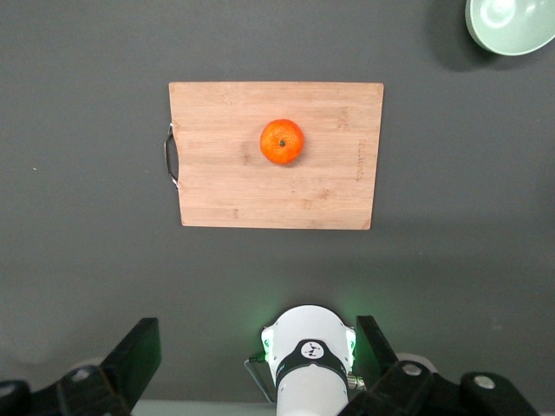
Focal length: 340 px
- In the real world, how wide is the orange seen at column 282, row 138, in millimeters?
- 63 millimeters.
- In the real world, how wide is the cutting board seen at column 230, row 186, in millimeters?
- 323 millimeters.
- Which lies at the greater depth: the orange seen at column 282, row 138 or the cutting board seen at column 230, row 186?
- The cutting board.
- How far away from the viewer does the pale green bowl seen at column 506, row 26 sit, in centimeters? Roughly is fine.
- 47 centimeters.
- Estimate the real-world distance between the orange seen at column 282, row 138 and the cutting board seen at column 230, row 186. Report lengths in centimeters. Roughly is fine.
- 14 centimeters.
